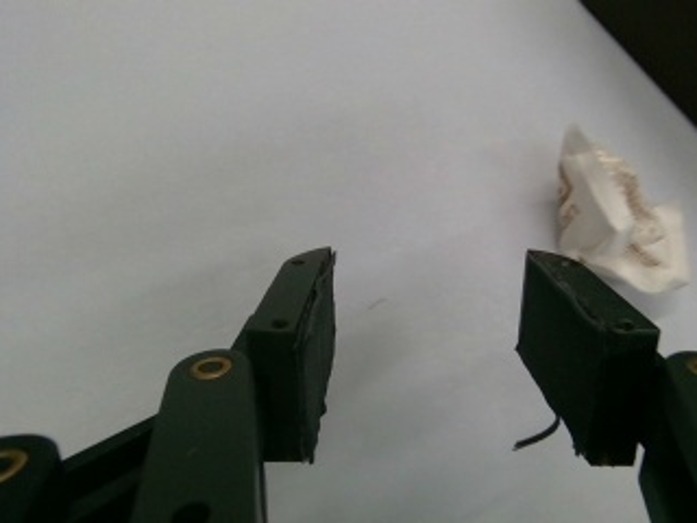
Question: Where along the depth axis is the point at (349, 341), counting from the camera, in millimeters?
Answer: 131 millimeters

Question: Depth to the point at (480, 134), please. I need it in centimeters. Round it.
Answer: 16 centimeters

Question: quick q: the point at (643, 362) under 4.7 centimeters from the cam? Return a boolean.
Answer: false

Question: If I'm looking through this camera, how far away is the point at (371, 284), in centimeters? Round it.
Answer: 14 centimeters

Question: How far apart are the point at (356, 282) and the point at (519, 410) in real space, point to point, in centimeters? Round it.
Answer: 6 centimeters

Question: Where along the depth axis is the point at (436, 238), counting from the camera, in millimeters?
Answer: 146 millimeters

